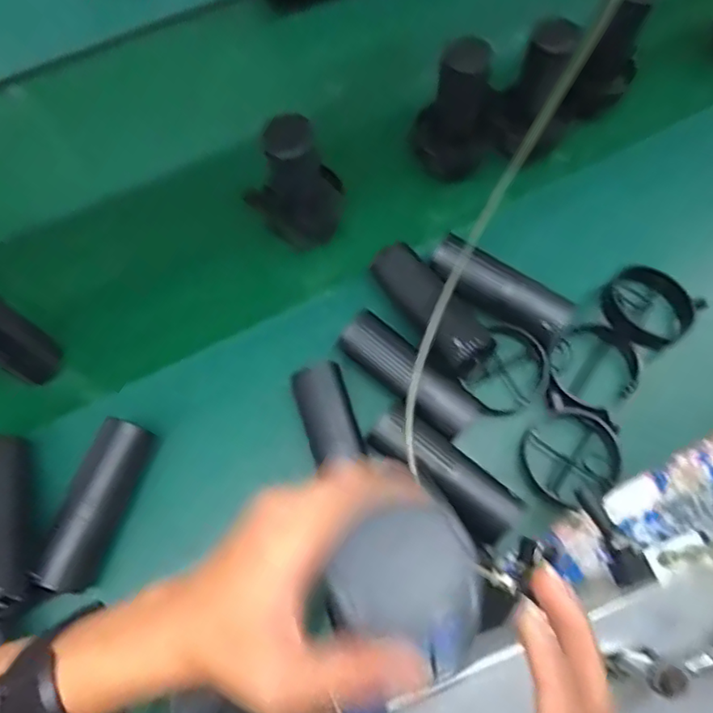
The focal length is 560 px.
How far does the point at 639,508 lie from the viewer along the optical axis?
1.970 feet

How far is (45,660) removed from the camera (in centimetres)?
26.7

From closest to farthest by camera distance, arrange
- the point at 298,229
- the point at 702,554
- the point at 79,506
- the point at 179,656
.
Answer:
the point at 179,656 < the point at 702,554 < the point at 79,506 < the point at 298,229

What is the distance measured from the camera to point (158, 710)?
0.528m

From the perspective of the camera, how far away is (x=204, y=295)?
670 millimetres

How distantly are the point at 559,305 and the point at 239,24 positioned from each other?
0.663m

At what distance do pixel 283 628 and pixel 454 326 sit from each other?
1.375 feet

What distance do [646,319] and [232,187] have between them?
0.507 meters

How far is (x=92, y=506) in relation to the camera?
1.794 feet

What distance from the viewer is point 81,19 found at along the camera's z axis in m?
1.328

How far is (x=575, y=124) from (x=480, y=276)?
32.1cm

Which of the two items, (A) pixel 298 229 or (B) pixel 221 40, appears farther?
(B) pixel 221 40

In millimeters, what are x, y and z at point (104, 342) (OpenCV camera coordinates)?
(-277, -16, 616)

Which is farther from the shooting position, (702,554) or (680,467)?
(680,467)

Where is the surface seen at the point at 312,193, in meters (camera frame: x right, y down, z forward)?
(-0.051, -0.190, 0.653)

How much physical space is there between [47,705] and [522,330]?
511mm

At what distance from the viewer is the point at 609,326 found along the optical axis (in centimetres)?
63.8

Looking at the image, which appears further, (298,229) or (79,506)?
(298,229)

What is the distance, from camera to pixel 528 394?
2.002 ft

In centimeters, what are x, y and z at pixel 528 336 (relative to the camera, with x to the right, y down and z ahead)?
(18.7, -2.2, 60.8)

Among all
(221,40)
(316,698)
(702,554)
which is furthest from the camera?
(221,40)

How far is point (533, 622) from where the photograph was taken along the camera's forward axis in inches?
8.08

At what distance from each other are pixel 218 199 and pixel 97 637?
50.8cm
